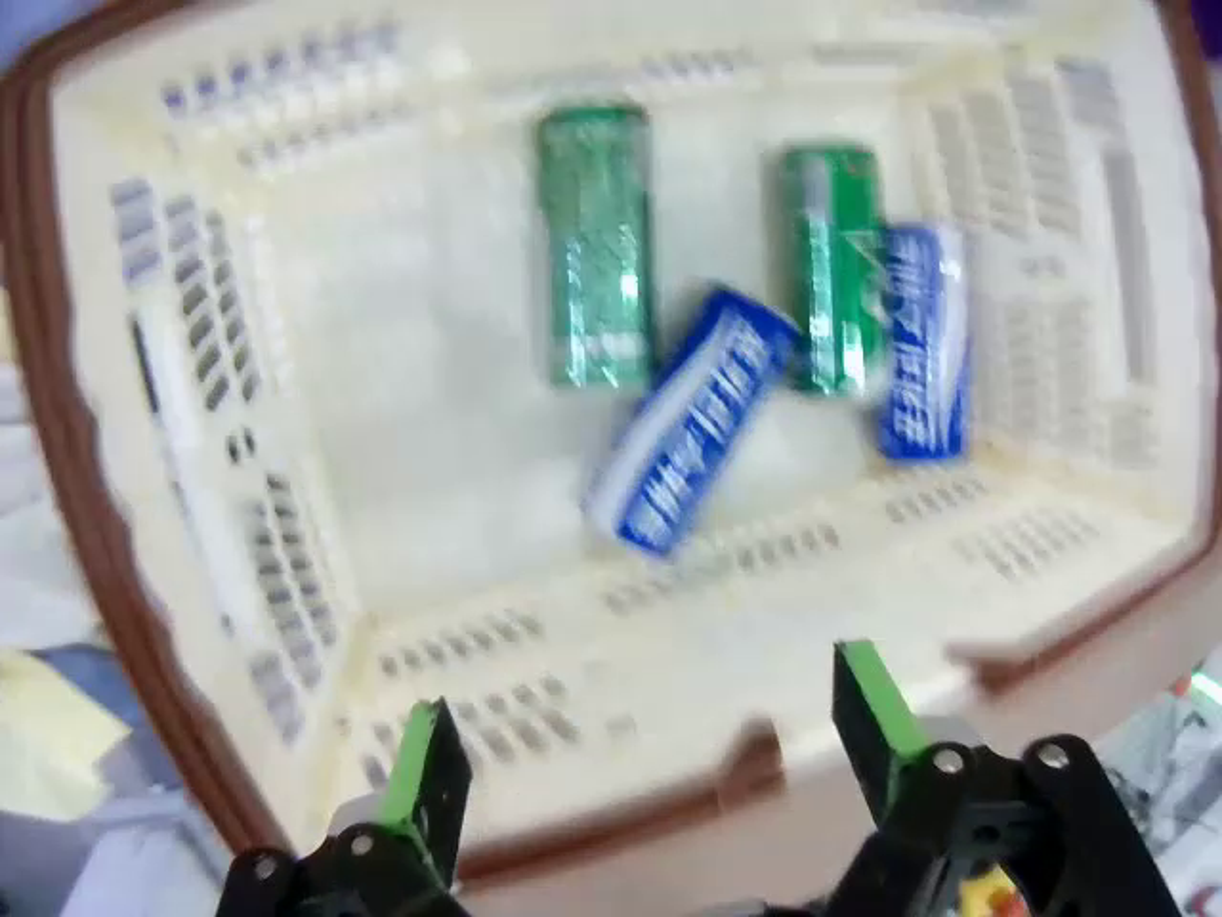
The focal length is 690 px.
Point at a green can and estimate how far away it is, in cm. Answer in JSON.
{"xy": [592, 144], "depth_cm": 28.6}
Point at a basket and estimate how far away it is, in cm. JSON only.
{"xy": [319, 467], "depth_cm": 32.1}
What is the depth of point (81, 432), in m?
0.125
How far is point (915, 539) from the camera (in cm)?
30.9
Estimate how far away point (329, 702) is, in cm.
24.9
